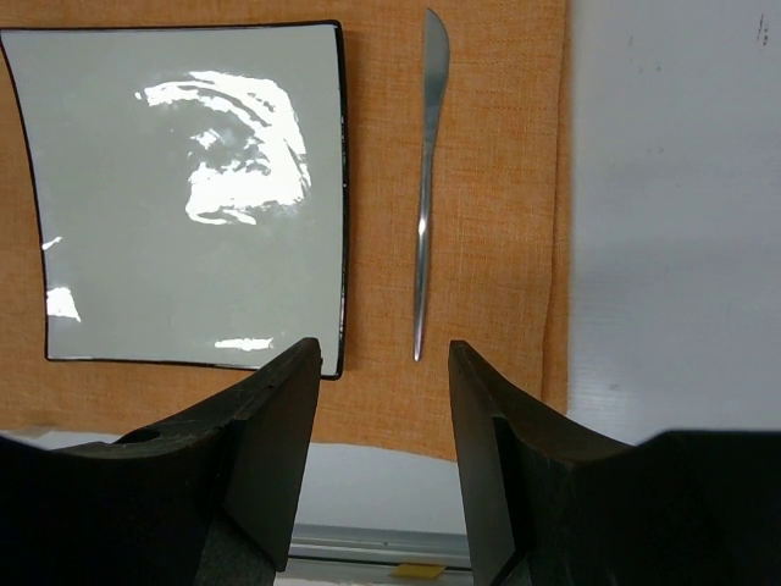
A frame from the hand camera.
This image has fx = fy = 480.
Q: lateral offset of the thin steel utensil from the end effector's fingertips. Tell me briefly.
For the thin steel utensil: 24 mm right.
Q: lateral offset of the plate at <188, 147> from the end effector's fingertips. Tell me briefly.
For the plate at <188, 147>: 130 mm left.
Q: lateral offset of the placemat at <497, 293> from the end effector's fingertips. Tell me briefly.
For the placemat: 65 mm right.
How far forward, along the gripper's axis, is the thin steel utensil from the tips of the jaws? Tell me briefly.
Approximately 213 mm.
